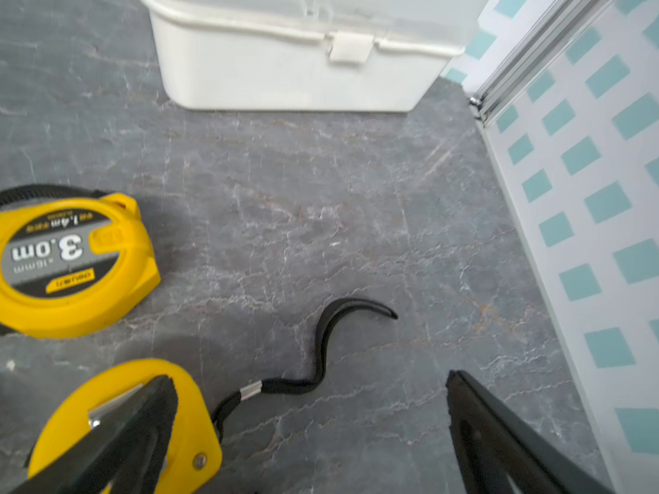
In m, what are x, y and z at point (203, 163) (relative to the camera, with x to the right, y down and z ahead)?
(-0.091, -0.056, 0.191)

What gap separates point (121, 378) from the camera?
0.11 meters

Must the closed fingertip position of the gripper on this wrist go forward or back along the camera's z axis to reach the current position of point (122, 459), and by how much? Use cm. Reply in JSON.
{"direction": "back", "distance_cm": 3.1}

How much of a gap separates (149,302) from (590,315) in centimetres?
39.6

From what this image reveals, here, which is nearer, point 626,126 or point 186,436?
point 186,436

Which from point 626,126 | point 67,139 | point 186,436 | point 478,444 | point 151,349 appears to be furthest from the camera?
point 626,126

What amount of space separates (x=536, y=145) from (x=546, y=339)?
253 mm

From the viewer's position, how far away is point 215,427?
130 millimetres

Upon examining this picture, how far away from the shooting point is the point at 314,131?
248 millimetres

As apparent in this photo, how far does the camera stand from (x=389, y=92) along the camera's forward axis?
271 mm

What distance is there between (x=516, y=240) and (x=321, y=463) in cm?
26.1

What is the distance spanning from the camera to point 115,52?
0.670 ft

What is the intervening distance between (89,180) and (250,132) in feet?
0.37

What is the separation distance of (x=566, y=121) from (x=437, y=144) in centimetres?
16.9

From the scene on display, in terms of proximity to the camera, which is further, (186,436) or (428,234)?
(428,234)

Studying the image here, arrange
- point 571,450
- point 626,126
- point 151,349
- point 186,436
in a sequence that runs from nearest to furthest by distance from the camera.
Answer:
1. point 186,436
2. point 151,349
3. point 571,450
4. point 626,126

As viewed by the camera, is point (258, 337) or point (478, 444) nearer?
point (478, 444)

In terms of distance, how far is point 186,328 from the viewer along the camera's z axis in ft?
0.47

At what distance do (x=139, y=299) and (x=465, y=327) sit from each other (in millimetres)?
214

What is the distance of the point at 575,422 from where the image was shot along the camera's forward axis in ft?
0.71

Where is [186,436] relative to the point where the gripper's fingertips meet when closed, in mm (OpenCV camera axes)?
(-51, 23, 13)

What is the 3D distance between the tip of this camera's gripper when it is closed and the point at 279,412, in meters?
0.06

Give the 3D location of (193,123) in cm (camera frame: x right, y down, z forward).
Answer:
(-10.5, -8.8, 20.2)

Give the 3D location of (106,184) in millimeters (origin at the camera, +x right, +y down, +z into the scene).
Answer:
(-138, -36, 159)

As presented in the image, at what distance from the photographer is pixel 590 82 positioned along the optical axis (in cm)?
32.9

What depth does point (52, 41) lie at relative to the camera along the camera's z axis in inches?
7.37

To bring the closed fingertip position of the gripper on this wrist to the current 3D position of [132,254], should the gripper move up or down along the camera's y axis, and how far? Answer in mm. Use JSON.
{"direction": "up", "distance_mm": 45}
